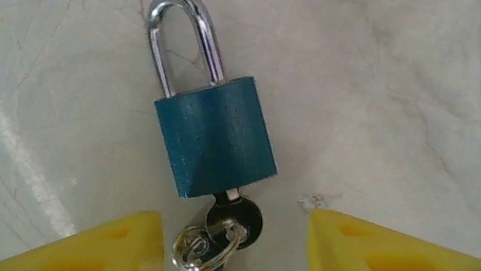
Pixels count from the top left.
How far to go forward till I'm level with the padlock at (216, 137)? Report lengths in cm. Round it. Roughly 1 cm
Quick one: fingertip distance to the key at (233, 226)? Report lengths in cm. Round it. Roughly 1 cm
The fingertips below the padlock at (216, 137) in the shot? Yes
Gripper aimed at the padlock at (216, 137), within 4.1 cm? Yes
